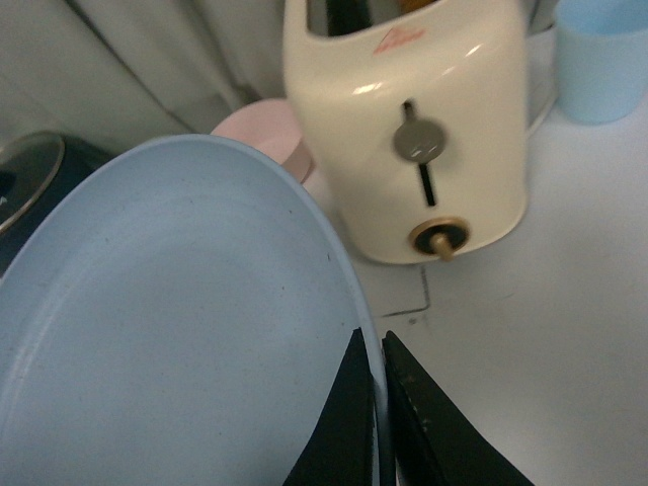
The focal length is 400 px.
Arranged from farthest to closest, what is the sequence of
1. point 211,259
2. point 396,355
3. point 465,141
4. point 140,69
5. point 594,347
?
point 140,69 > point 594,347 > point 465,141 > point 211,259 > point 396,355

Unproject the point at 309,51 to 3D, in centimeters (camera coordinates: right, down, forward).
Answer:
(-0.8, -10.6, 21.6)

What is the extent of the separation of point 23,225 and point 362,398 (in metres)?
0.432

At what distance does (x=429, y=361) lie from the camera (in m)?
0.256

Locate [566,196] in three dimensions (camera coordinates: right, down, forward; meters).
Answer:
(0.176, -0.037, 0.292)

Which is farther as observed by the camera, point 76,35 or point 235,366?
point 76,35

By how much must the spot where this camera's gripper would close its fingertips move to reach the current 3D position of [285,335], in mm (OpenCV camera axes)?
(-20, 5, 26)

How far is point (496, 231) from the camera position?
264 mm

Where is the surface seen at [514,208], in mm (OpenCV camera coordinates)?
(123, -26, 259)

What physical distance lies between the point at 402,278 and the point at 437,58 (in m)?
0.159

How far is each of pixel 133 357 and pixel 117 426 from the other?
0.025m

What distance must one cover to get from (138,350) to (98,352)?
0.94 inches

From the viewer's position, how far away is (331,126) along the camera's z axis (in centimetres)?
20.4

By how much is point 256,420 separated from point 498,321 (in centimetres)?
18.9

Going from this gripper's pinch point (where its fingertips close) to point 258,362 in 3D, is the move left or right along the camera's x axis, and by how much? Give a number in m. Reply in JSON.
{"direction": "left", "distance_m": 0.029}

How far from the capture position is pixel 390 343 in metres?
0.088

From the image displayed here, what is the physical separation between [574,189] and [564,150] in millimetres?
41

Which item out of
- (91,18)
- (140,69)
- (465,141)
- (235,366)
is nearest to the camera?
(235,366)

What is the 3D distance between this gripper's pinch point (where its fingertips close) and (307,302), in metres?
0.027

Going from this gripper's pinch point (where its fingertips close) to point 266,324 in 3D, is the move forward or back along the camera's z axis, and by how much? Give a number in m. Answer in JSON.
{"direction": "forward", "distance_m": 0.031}

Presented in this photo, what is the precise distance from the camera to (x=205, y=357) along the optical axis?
0.139m

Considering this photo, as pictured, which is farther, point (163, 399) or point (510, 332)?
point (510, 332)

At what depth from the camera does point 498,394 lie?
0.759 ft

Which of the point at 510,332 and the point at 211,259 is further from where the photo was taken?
the point at 510,332

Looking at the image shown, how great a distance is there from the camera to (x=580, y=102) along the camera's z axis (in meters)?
0.306

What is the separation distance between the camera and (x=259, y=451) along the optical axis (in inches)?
4.65

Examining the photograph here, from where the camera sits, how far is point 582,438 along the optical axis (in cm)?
21.1
